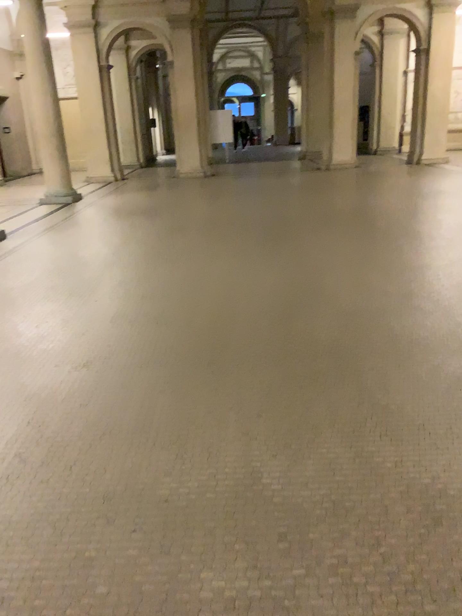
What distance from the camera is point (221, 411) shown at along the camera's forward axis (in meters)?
2.77

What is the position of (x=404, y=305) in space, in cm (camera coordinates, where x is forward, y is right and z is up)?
(418, 143, -4)

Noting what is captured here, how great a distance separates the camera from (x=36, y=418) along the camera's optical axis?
2801 mm

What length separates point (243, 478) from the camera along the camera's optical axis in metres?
2.24

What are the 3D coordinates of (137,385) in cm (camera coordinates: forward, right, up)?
(310, -56, -51)

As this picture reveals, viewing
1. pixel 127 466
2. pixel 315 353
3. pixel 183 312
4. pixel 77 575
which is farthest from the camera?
pixel 183 312

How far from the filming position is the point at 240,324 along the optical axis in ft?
12.9

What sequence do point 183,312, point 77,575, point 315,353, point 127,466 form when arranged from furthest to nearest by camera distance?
point 183,312
point 315,353
point 127,466
point 77,575

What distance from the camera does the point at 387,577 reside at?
1714mm

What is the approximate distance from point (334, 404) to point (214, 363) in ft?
2.91

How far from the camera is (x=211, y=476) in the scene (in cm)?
226

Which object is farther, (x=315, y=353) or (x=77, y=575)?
(x=315, y=353)

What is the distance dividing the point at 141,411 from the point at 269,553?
119cm

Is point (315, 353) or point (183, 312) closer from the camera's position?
point (315, 353)

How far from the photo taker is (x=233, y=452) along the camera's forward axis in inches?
95.0

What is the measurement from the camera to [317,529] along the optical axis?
1.94 m

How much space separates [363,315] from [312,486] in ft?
6.87

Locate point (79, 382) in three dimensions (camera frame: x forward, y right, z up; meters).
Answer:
(3.17, -0.94, -0.51)

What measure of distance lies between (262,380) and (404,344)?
1.09 metres

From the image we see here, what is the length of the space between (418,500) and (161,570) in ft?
3.44

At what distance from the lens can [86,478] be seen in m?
2.28

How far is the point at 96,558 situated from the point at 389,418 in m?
1.55
